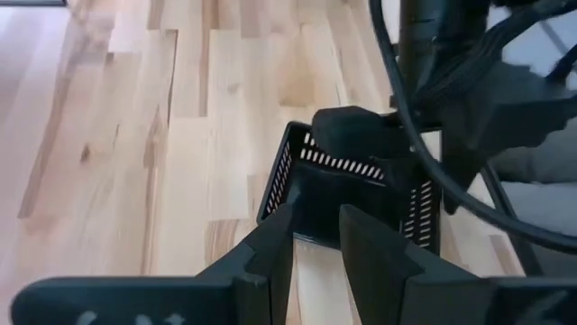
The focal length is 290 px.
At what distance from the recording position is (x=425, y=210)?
0.28 m

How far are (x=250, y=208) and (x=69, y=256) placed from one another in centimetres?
18.3

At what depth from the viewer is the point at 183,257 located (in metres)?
0.30

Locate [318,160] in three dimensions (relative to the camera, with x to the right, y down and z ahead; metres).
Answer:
(0.032, -0.006, 0.343)

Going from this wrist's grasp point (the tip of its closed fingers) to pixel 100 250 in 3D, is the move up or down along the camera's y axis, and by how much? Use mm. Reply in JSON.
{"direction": "down", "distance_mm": 67}

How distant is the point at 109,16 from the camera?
1.434ft

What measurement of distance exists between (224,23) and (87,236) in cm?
35.9

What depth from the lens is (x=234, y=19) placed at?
0.47 metres

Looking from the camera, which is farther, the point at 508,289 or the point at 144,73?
the point at 144,73

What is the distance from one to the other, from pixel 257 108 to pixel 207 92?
72mm

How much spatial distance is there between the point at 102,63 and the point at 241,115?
20.5 cm

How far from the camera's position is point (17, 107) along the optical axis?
348 mm

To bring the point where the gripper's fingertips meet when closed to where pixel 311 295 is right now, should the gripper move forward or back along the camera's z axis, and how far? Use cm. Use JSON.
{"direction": "forward", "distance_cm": 19.1}

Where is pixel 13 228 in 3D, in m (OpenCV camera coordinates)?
(-0.276, 0.063, 0.288)

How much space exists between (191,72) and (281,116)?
0.471 feet

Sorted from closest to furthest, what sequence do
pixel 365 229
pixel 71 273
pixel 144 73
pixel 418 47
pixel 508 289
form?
1. pixel 508 289
2. pixel 365 229
3. pixel 418 47
4. pixel 71 273
5. pixel 144 73

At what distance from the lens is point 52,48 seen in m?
0.40

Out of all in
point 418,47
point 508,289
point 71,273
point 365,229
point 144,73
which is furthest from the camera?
point 144,73

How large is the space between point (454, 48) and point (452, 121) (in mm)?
47

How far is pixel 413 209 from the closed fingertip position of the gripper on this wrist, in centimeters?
22.1

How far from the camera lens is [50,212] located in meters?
0.30

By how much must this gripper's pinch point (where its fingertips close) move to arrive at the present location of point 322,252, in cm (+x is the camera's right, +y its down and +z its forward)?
(2.4, 7.7, 21.2)

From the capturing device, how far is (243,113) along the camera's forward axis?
0.39m

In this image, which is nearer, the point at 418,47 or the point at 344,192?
the point at 418,47

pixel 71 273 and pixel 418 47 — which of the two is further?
pixel 71 273

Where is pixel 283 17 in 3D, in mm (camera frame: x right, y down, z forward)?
(-13, -247, 486)

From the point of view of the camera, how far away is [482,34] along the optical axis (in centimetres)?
17.6
